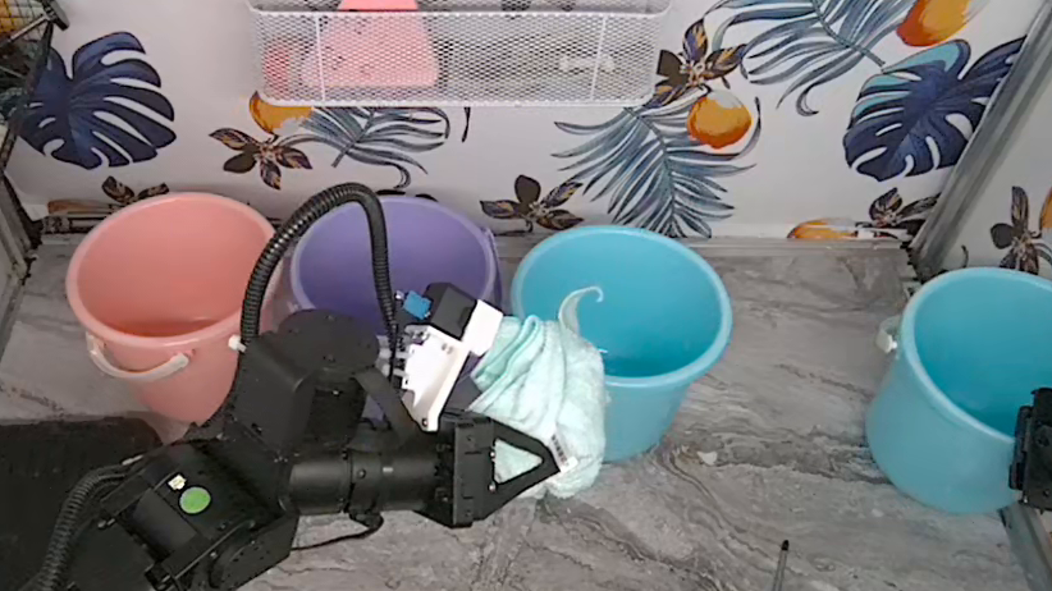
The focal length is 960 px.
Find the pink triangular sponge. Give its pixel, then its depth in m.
(375, 37), 0.924 m
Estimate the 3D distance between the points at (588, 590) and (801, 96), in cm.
61.5
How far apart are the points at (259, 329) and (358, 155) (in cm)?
70.9
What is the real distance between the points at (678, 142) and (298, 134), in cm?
45.6
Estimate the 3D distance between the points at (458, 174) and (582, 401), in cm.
61.8
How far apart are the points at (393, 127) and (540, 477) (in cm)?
62.2
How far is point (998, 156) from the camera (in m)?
1.109
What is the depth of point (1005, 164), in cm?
112.1
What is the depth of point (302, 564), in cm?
96.2
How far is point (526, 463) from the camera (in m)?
0.631
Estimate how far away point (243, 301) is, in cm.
49.3
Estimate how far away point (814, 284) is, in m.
1.206
